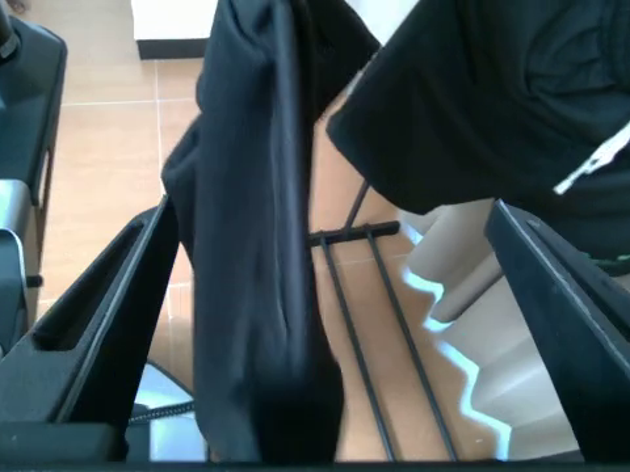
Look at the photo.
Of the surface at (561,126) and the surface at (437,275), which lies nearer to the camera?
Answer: The surface at (561,126), I think.
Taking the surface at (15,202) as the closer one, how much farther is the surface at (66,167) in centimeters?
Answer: By about 101 cm.
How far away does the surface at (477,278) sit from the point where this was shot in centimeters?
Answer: Roughly 100 cm from the viewpoint.
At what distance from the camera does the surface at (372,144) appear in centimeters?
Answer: Roughly 69 cm.
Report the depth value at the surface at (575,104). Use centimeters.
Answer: About 48 cm from the camera.
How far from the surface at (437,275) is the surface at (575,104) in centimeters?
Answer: Roughly 77 cm.
